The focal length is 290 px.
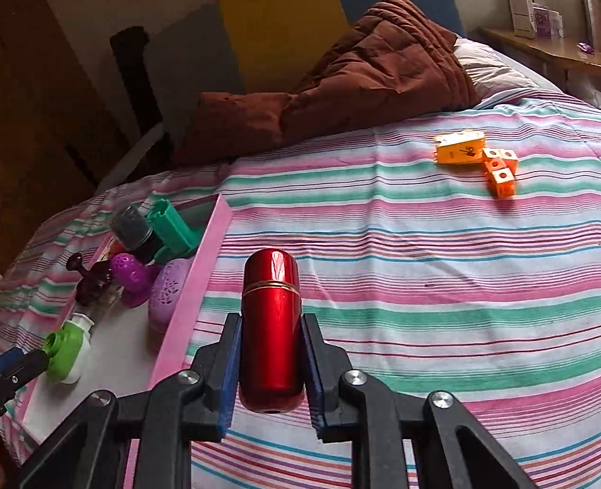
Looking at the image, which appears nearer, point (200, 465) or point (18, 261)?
point (200, 465)

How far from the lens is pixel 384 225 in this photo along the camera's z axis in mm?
252

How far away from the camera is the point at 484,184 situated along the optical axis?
253 millimetres

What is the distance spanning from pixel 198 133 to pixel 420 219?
0.34m

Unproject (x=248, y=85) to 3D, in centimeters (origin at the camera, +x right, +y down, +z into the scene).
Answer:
(-16.4, -53.1, 85.7)

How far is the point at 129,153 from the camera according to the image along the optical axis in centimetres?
85.6

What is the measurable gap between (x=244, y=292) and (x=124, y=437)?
77 millimetres

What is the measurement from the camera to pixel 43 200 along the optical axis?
850 millimetres

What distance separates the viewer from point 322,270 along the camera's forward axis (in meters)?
0.24

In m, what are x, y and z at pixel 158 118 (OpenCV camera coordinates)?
(-0.569, -0.521, 1.011)

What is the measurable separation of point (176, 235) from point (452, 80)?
447 mm

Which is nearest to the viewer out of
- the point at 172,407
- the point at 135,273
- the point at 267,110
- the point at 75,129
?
the point at 172,407

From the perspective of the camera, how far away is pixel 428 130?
34.2 cm

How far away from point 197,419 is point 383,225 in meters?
0.22

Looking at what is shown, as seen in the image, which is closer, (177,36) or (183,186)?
(183,186)

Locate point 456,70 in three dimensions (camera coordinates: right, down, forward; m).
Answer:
(0.261, -0.277, 0.360)

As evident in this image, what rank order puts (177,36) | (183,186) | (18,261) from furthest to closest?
(177,36) > (18,261) > (183,186)

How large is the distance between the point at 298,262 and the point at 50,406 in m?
0.32

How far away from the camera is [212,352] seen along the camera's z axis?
91 mm

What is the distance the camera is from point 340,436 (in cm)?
6.7

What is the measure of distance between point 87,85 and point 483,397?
1788mm

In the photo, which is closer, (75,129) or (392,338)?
(392,338)

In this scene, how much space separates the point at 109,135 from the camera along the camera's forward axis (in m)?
1.22
